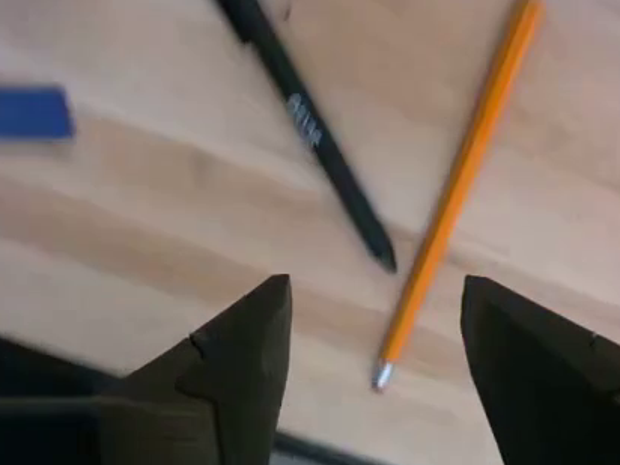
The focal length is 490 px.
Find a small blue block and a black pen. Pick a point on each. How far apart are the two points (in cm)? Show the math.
Small blue block: pixel (3, 112), depth ≈ 19.2 cm
Black pen: pixel (297, 115), depth ≈ 17.3 cm
Offset across the image ≈ 11.8 cm
Depth offset = 19.2 - 17.3 = 1.9 cm
Total distance = √(offset across the image² + depth offset²) = √(11.8² + 1.9²) = 12.0 cm
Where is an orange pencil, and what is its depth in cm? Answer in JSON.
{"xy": [464, 175], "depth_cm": 18.2}
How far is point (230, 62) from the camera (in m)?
0.176
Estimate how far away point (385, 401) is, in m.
0.246
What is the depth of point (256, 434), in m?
0.075
